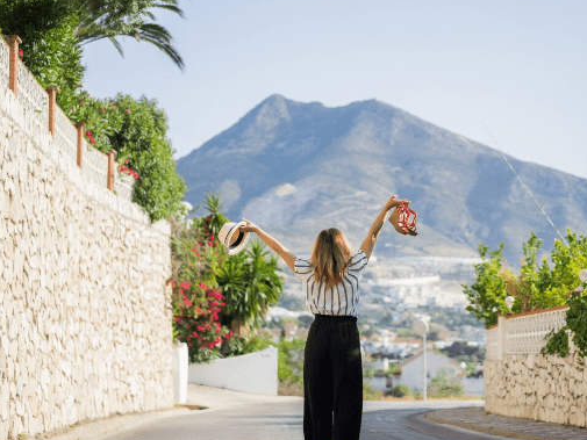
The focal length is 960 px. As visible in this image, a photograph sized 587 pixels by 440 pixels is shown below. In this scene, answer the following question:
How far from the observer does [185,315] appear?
3383 centimetres

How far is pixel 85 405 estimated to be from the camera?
1687 cm

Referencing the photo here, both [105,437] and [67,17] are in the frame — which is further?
[67,17]

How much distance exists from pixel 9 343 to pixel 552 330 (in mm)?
10497

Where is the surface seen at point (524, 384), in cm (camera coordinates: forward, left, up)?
(2043, -496, -354)

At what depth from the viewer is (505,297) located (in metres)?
28.2

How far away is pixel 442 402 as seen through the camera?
4248 cm

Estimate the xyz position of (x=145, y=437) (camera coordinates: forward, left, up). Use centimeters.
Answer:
(1438, 219, -323)

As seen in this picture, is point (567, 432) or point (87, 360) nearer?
point (567, 432)

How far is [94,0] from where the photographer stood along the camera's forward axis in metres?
23.6

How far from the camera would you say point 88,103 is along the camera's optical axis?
900 inches

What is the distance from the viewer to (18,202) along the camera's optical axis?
507 inches

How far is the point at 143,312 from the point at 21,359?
10.7 m

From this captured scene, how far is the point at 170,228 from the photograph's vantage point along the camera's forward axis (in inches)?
1076

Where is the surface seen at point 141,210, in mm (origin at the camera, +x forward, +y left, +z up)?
(23139, 3628, 220)

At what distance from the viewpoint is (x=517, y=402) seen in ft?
69.3

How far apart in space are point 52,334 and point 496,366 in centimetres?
1305

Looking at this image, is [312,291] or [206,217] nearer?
[312,291]

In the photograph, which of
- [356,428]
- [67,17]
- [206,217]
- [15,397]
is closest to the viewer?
[356,428]

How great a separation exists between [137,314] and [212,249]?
12.1m

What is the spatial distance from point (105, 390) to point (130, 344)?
10.4 ft

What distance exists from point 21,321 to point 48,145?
131 inches

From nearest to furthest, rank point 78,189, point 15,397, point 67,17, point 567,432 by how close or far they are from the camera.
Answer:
point 15,397
point 567,432
point 78,189
point 67,17
